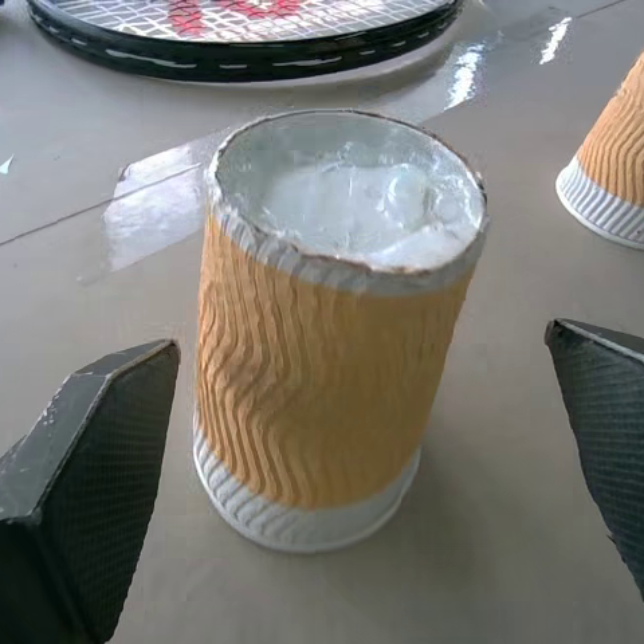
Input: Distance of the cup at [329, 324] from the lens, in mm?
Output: about 91 millimetres
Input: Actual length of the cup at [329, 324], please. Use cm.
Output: about 10.0 centimetres
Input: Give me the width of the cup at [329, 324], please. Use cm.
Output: about 5.2 centimetres
